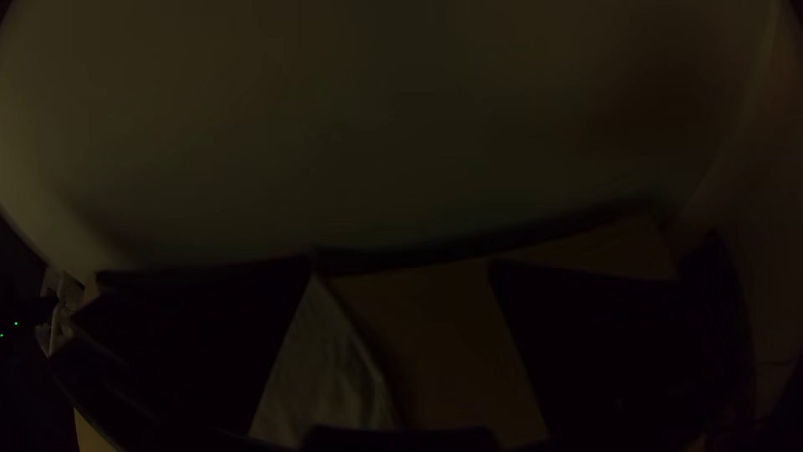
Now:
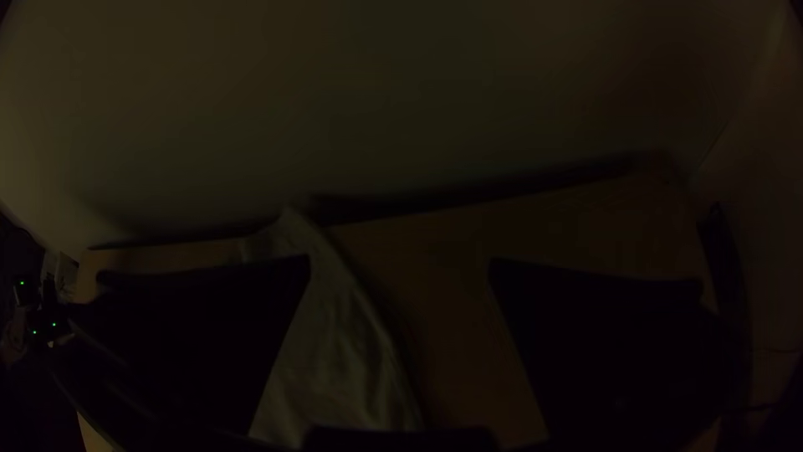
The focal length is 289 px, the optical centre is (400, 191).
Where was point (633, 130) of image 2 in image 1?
[612, 184]
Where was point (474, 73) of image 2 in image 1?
[456, 151]
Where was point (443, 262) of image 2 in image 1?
[430, 312]
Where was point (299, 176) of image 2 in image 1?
[302, 233]
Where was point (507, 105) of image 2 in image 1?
[487, 175]
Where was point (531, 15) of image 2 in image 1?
[507, 99]
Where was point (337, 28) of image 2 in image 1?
[335, 117]
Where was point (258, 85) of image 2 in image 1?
[268, 160]
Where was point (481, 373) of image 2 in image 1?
[461, 408]
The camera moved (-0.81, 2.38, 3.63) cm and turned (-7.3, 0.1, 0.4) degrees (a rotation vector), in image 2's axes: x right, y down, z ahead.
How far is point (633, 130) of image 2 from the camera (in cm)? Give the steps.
Same point in image 1: (612, 184)
Lens distortion: too large to triangulate
Depth ≈ 25.2 cm
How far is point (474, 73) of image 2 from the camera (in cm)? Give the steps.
Same point in image 1: (456, 151)
Lens distortion: too large to triangulate
Depth ≈ 19.4 cm
